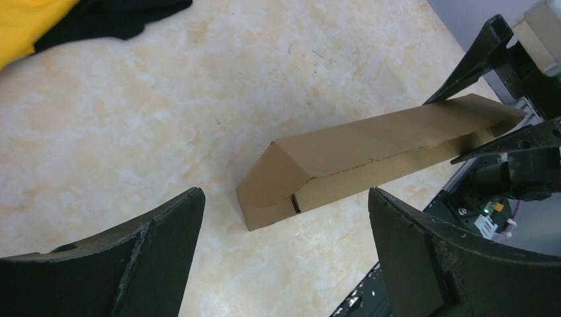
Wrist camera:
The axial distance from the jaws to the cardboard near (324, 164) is 5.0 centimeters.
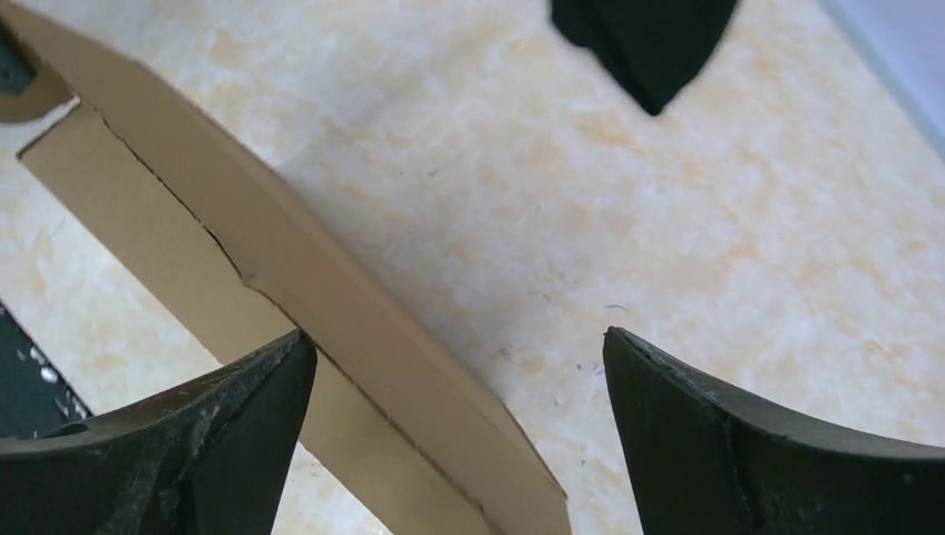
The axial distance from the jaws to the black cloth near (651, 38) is 33.7 centimeters.
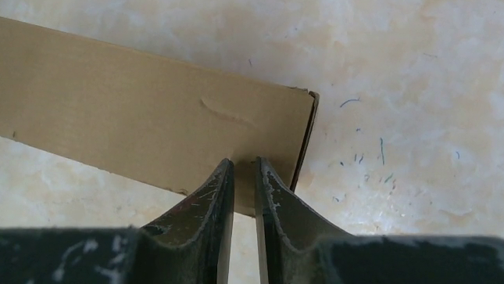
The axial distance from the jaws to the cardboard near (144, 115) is 2.4 centimeters.
